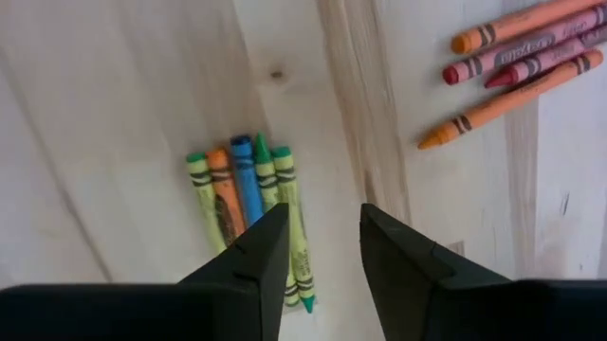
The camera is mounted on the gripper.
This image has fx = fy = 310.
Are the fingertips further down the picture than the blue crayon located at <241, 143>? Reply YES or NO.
YES.

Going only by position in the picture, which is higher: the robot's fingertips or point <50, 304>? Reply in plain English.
The robot's fingertips are higher in the picture.

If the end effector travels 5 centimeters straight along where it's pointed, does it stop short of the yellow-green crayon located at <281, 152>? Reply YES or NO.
NO

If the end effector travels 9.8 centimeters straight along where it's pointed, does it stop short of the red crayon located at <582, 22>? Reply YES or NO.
NO

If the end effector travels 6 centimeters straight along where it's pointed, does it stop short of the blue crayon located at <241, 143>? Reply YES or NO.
NO

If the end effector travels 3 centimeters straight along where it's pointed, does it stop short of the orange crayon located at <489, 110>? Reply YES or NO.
YES

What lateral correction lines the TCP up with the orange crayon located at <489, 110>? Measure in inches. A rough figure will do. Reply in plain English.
The sideways correction needed to align the end effector with the orange crayon located at <489, 110> is 3 inches to the right.

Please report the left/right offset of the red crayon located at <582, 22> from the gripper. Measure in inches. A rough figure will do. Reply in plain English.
With respect to the gripper tips, the lateral displacement of the red crayon located at <582, 22> is 4 inches to the right.

